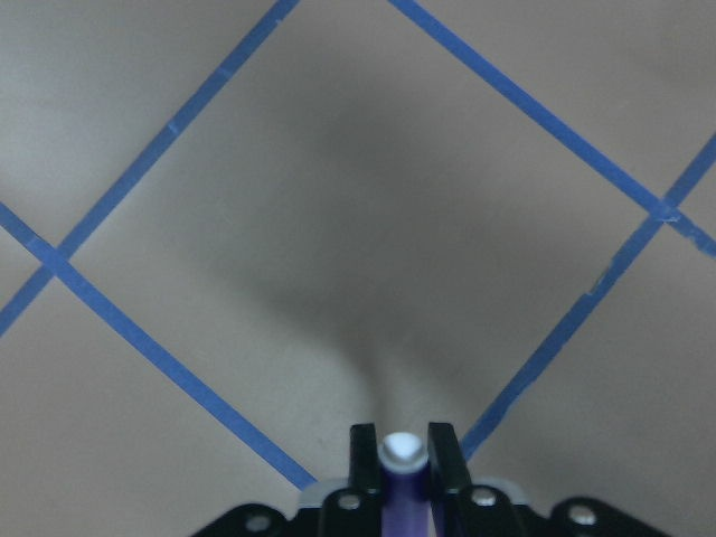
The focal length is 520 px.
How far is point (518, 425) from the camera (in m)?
0.281
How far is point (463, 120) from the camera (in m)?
0.293
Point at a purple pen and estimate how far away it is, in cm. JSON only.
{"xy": [401, 452], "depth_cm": 13.8}
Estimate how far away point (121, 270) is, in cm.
28.8
